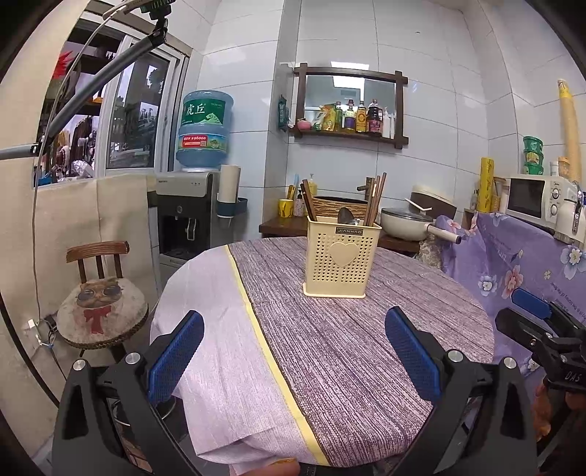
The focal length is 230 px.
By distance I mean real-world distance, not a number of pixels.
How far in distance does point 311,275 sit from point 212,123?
2.773ft

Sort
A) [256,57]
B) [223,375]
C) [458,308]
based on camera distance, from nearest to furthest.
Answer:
[223,375], [458,308], [256,57]

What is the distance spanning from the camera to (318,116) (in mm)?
1238

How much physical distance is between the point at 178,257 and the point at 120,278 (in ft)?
1.265

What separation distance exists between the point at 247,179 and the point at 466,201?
4.753 feet

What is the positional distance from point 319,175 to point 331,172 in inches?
3.25

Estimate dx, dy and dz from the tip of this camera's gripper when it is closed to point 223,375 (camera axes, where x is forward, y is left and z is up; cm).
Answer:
(10.1, 8.5, -12.2)

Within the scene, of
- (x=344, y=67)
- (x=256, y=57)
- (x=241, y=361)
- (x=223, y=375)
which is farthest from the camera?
(x=344, y=67)

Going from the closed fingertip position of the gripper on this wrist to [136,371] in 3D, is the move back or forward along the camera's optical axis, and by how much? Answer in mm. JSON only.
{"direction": "back", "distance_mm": 76}

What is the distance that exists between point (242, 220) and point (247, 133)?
0.465 metres

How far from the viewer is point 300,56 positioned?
1.187 metres

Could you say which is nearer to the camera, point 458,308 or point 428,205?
point 458,308

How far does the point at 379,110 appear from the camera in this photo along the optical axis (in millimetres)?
1119

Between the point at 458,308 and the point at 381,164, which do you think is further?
the point at 381,164

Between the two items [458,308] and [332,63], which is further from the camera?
[332,63]

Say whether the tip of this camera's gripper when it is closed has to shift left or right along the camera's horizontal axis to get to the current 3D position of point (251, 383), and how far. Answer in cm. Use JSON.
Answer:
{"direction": "left", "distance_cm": 4.9}

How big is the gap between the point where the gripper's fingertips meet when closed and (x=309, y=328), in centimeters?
23.6

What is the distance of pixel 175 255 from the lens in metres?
1.014

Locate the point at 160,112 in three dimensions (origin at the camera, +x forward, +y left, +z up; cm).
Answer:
(85.3, 68.6, 68.4)

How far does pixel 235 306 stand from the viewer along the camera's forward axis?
0.385 m

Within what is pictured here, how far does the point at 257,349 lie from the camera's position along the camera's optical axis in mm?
287

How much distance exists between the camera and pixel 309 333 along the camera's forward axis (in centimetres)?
33.1

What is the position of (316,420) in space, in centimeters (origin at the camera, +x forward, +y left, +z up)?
(18.0, -2.4, -18.1)

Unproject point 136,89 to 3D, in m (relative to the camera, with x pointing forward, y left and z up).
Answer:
(0.687, 0.768, 0.762)

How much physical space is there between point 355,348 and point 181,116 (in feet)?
3.996

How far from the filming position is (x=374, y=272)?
1.934ft

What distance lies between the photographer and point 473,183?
1161mm
